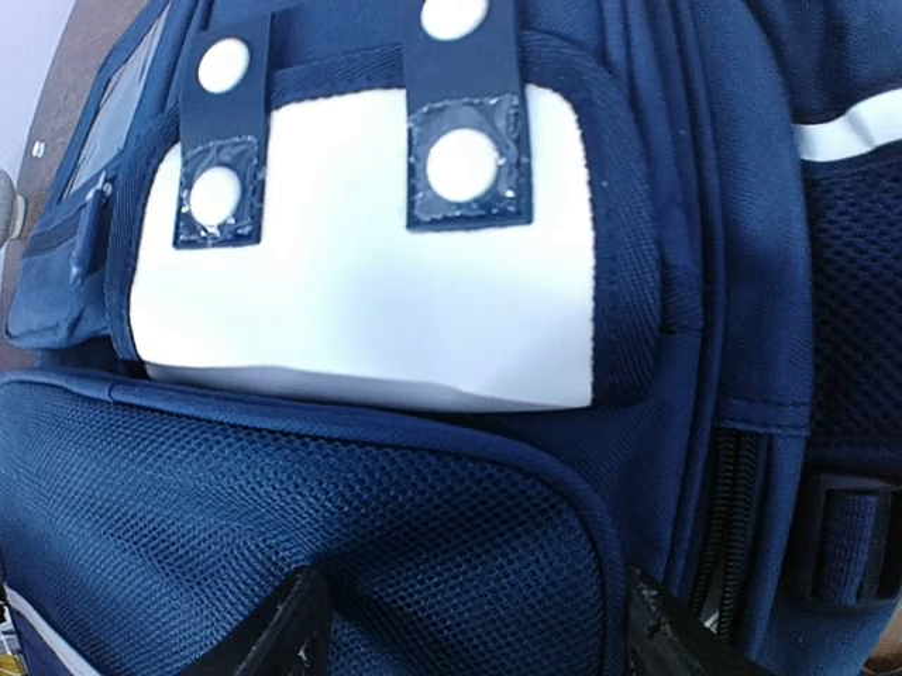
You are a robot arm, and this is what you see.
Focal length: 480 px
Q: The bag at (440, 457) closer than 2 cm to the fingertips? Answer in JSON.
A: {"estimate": false}
